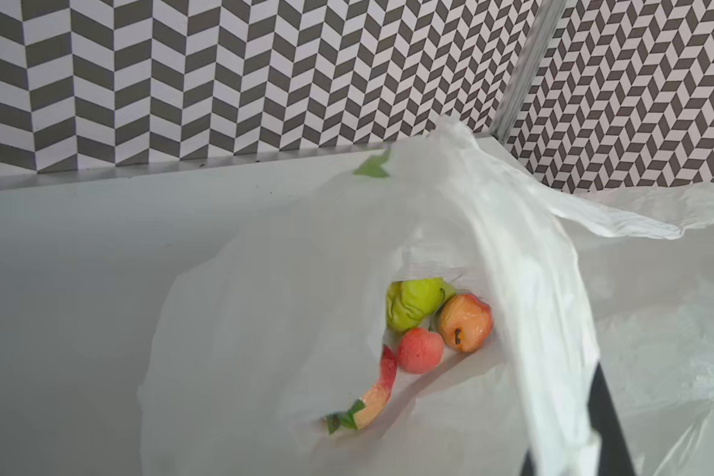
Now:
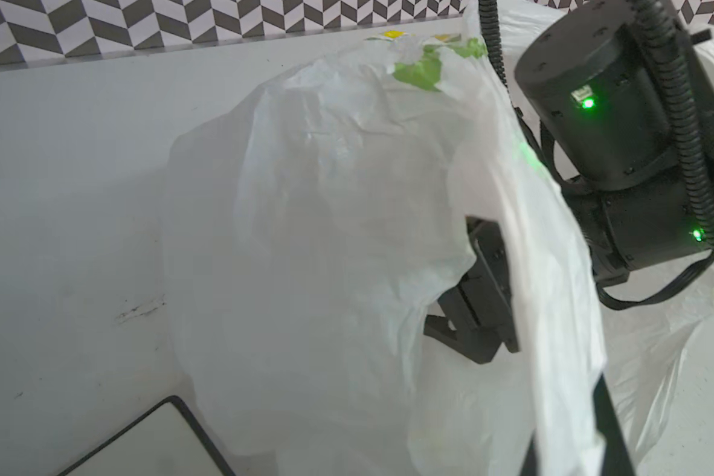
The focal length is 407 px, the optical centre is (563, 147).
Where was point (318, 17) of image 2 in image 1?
[315, 137]
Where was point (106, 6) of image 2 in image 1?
[100, 125]
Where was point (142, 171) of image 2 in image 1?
[89, 328]
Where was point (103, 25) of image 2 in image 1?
[90, 143]
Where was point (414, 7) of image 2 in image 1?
[411, 129]
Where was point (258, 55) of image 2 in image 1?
[247, 180]
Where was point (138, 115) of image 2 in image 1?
[101, 252]
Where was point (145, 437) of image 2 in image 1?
out of view
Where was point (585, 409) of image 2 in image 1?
on the gripper
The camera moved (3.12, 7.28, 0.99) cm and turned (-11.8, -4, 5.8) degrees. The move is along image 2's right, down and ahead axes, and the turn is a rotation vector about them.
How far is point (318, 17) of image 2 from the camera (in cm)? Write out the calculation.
Match in image 1: (315, 137)
Lens distortion: small, but non-square pixels can throw off triangulation
Depth ≈ 57.0 cm
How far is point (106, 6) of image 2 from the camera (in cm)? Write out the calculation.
Match in image 1: (100, 125)
Lens distortion: small, but non-square pixels can throw off triangulation
Depth ≈ 40.5 cm
